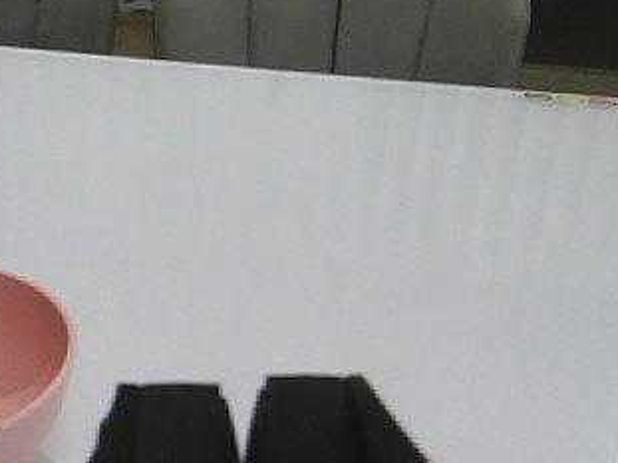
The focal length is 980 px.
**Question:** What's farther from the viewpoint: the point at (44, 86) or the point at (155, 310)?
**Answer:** The point at (44, 86)

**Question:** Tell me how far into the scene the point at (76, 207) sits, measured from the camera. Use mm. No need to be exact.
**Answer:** 608 millimeters

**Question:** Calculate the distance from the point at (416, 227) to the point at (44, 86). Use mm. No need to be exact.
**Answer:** 365 millimeters

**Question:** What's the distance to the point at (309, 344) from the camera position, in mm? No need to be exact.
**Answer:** 491 millimeters

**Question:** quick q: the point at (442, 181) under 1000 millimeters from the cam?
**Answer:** Yes

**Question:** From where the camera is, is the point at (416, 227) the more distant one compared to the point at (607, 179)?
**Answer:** No

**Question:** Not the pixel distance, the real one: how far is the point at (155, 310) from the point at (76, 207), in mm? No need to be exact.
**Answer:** 135 millimeters

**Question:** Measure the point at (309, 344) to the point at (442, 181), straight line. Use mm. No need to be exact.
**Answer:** 245 millimeters

